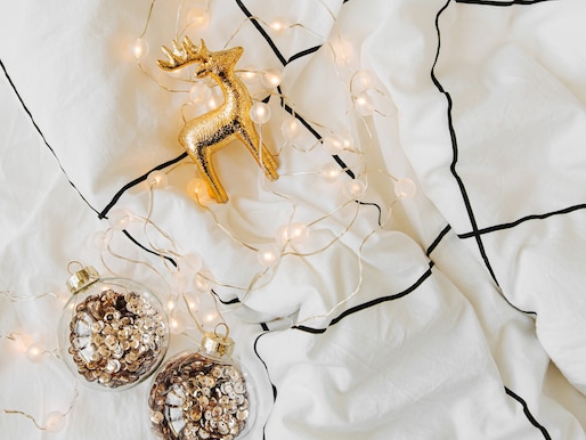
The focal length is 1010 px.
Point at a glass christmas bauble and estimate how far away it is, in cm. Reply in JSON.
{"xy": [112, 331], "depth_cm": 70.9}
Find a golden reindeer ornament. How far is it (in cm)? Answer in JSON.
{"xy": [219, 116], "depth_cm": 71.8}
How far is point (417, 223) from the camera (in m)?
0.750
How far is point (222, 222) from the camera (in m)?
0.744
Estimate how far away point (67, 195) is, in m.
0.783
